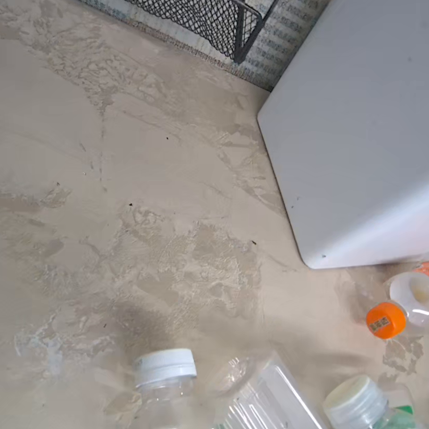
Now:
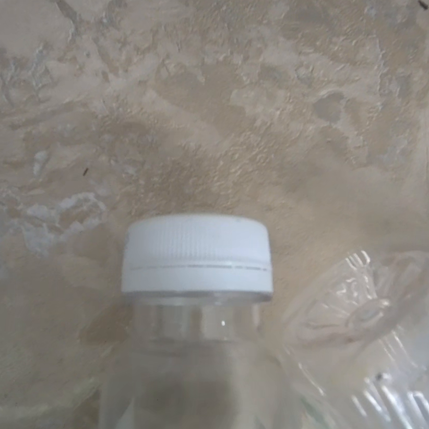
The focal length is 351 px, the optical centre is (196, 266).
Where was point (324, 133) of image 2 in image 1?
[215, 302]
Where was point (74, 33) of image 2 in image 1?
[99, 260]
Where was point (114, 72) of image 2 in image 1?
[117, 277]
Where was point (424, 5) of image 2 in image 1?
[254, 242]
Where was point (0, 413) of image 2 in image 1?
out of view
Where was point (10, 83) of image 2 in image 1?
[69, 284]
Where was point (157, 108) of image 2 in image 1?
[138, 294]
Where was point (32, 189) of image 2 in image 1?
[79, 335]
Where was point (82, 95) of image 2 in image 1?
[103, 289]
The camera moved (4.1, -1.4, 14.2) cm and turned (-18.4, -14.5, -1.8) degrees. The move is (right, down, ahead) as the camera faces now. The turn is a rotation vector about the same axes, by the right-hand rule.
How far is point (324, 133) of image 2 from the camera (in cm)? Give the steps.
In image 1: (215, 302)
Lens distortion: small, but non-square pixels can throw off triangulation
Estimated depth ≈ 14.6 cm
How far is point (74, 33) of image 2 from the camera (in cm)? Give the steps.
In image 1: (99, 260)
Lens distortion: small, but non-square pixels can throw off triangulation
Estimated depth ≈ 13.2 cm
